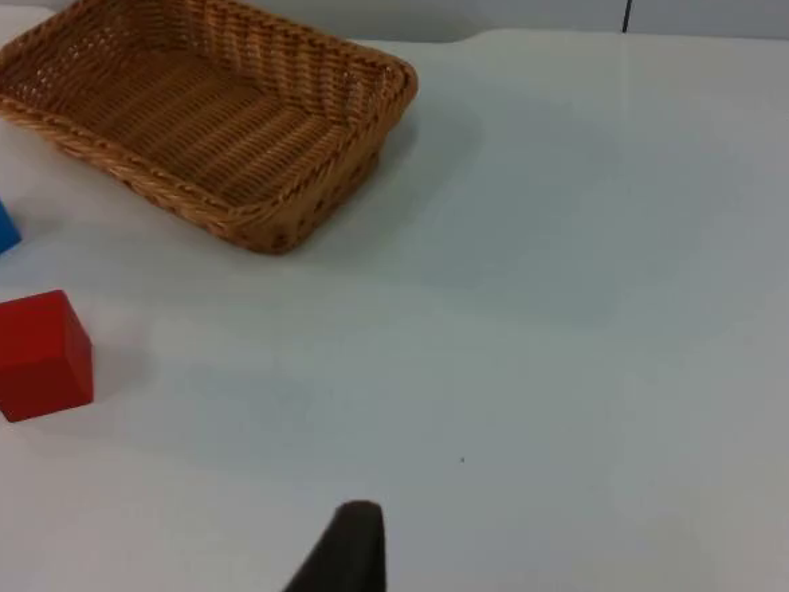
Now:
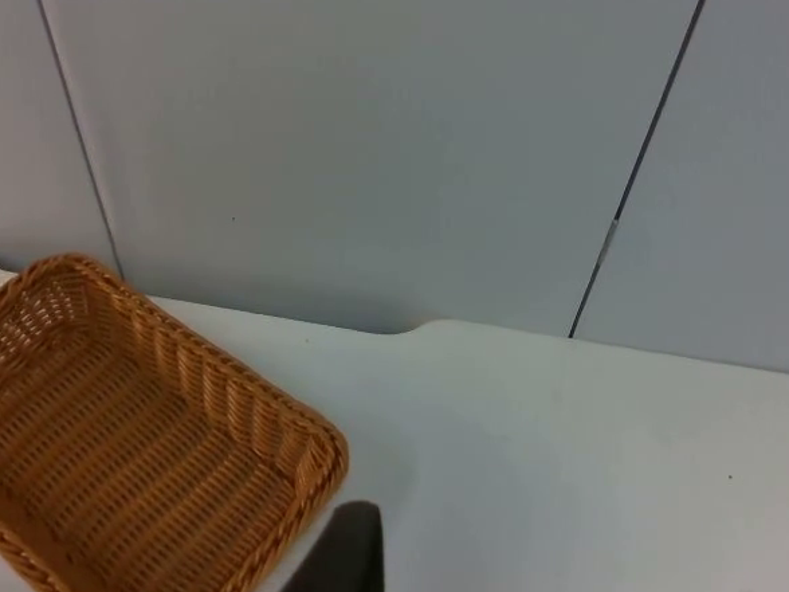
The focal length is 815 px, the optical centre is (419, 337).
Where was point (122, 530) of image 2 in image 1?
[219, 168]
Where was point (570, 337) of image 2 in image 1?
[623, 32]
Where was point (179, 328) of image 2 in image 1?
[249, 8]
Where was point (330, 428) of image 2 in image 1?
[399, 60]
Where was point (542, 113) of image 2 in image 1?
out of view
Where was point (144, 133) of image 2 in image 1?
out of view
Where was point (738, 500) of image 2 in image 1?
out of view
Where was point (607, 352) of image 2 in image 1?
[659, 40]
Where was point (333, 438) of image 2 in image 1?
[402, 66]
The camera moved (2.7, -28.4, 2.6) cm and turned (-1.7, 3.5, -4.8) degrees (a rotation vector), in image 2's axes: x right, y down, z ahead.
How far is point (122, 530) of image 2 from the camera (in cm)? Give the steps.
Match in image 1: (219, 168)
Lens distortion: small
With the camera's turn undone = (219, 168) rotated by (1.7, -3.5, 4.8) degrees = (180, 121)
Shift in y = 121 − 530 = -409 px
Pixels from centre = 121 − 337 = -216 px
Depth = (focal length × move down − pixels from centre × move ahead) ÷ shift = (815 × (-28.4) − (-216) × 2.6) ÷ (-409) = (-23146 − (-561.6)) ÷ (-409) = -22584.4 ÷ (-409) = 55.2 cm
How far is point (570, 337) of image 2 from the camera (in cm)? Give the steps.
Match in image 1: (623, 32)
Lens distortion: small
With the camera's turn undone = (623, 32) rotated by (1.7, -3.5, 4.8) degrees = (598, 25)
Shift in y = 25 − 337 = -312 px
Pixels from centre = 25 − 337 = -312 px
Depth = (focal length × move down − pixels from centre × move ahead) ÷ shift = (815 × (-28.4) − (-312) × 2.6) ÷ (-312) = (-23146 − (-811.2)) ÷ (-312) = -22334.8 ÷ (-312) = 71.6 cm
